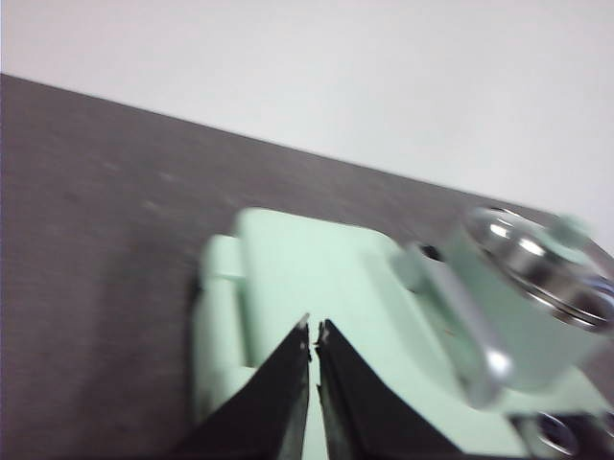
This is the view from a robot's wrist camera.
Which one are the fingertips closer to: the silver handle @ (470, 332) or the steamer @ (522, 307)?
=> That would be the silver handle.
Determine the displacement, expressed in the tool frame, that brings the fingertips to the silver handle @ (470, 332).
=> Move the gripper 10.3 cm to the right, 9.4 cm down and 14.4 cm forward.
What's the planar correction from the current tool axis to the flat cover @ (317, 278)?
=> In the end effector's frame, pointing the fingers straight at the flat cover @ (317, 278) calls for a shift of 0.1 cm to the right and 8.0 cm down.
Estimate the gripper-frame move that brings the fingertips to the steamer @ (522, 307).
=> The TCP reaches the steamer @ (522, 307) after a tool-frame translation of 15.6 cm to the right, 9.9 cm down and 18.4 cm forward.
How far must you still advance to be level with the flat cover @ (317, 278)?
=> 19.3 cm ahead.
